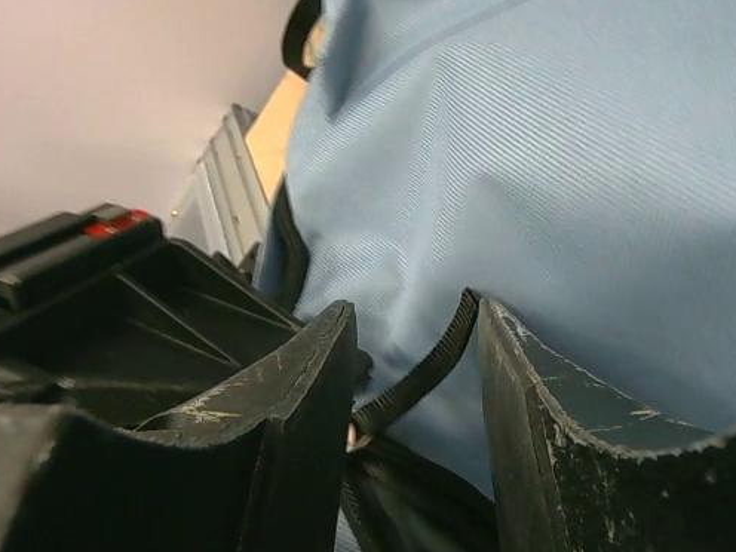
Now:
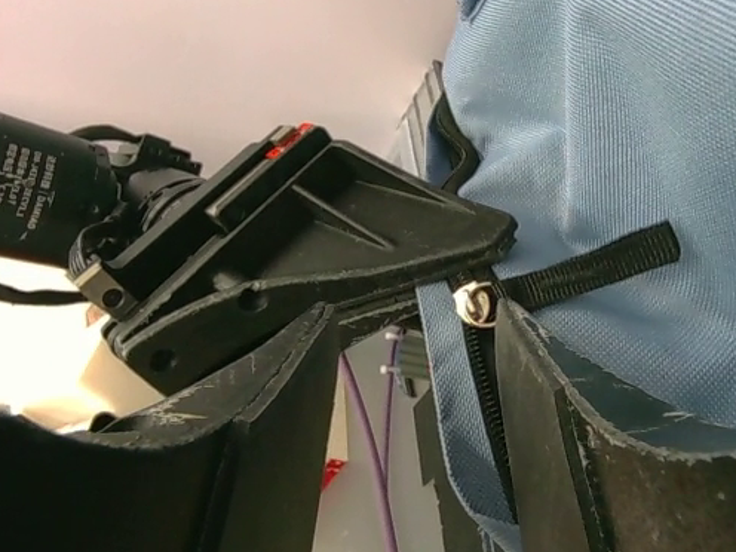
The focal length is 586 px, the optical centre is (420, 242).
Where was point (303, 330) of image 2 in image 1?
on the gripper
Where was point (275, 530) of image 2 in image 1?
on the gripper
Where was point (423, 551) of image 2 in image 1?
out of view
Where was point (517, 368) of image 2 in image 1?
on the gripper
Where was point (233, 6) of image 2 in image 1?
out of view
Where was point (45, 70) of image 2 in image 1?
out of view
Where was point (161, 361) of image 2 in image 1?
out of view
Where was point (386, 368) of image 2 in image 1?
hidden
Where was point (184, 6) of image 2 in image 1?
out of view
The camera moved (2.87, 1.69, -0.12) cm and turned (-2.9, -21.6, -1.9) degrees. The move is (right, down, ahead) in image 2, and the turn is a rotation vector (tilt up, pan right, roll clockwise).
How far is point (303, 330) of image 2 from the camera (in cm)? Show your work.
Match in image 1: it moves with the camera, so can't triangulate
Estimated depth ≈ 11.8 cm
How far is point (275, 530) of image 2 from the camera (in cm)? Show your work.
Match in image 1: it moves with the camera, so can't triangulate
Estimated depth ≈ 8.6 cm
